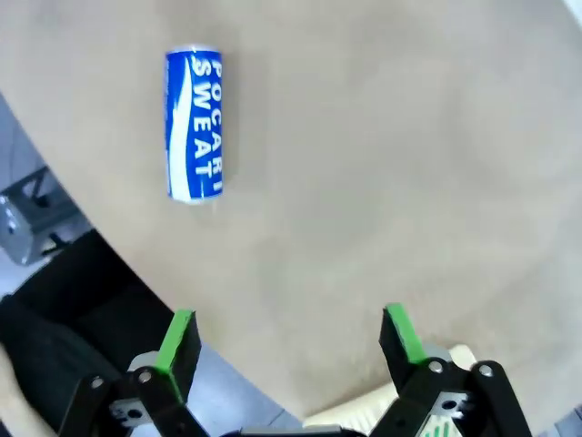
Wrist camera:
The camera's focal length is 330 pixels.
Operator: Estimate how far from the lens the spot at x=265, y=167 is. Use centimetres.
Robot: ~30.7 cm
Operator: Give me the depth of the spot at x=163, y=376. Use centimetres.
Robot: ~9.4 cm
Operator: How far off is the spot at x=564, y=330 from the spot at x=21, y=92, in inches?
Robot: ~31.9 in
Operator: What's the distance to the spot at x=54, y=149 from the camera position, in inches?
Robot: ~13.0 in
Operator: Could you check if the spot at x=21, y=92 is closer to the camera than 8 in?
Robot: No
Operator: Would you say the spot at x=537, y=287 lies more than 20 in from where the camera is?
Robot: No
